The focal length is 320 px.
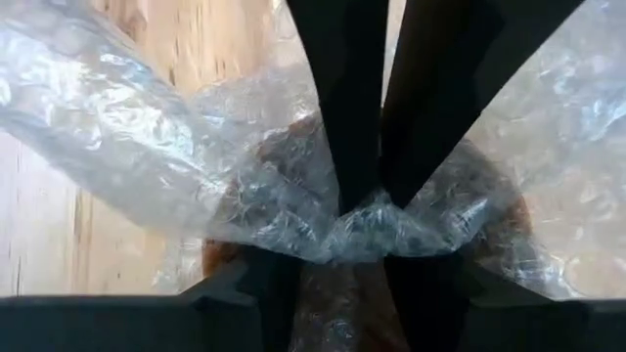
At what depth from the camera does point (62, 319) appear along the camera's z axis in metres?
0.034

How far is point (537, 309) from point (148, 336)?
0.049m

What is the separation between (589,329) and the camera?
0.117ft

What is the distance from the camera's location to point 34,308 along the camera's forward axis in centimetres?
3.4

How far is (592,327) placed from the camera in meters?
0.035

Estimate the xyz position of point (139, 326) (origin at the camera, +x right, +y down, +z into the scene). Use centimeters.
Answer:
(-2.0, 1.6, 3.5)

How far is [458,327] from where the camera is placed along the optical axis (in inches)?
2.40

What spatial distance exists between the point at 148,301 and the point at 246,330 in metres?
0.019

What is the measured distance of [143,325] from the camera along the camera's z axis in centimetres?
3.5

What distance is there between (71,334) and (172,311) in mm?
12

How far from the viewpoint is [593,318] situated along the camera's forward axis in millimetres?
35

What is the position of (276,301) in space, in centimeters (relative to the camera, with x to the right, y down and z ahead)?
(-0.9, 2.7, 6.9)

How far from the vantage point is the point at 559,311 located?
39mm

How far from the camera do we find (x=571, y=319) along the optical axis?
3.8cm

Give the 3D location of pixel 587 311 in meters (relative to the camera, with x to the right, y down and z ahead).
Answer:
(0.031, 0.015, 0.035)
